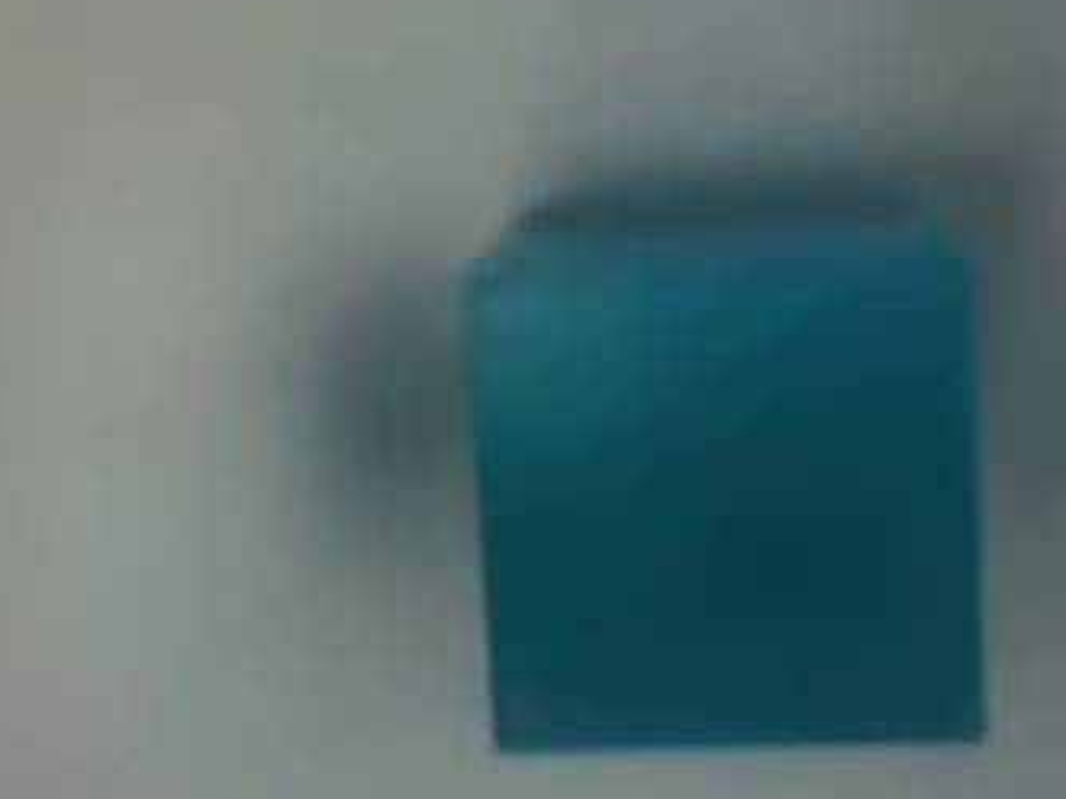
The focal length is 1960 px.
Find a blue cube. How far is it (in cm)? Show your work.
Location: (726, 413)
Edge pixels: (478, 479), (977, 466)
Size in pixels = √((977 − 478)² + (479 − 466)²) = 499 px
Actual size ≈ 4.0 cm
Depth = focal length × actual size ÷ size in pixels = 1960 × 4.0 ÷ 499 = 15.7 cm
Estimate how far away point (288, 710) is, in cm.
20.4
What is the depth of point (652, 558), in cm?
16.0
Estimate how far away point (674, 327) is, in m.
0.157
